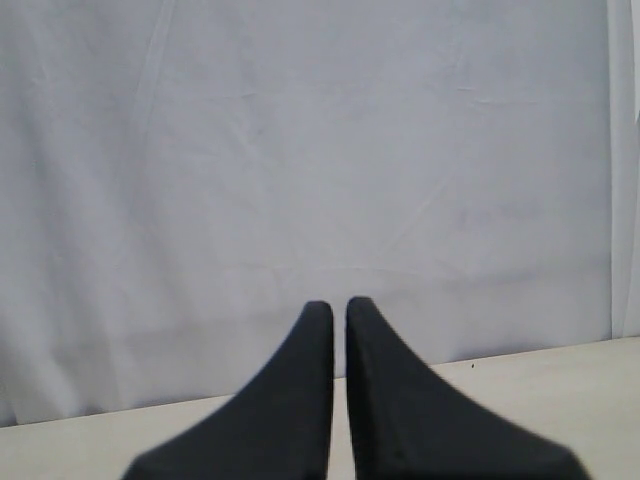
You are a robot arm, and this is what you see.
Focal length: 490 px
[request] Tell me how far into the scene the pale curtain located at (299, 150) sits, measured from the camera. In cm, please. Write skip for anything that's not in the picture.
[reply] 69.3 cm.
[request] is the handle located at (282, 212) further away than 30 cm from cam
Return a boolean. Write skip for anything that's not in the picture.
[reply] skip
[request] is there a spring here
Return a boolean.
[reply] False
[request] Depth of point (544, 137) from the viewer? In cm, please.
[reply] 66.9 cm.
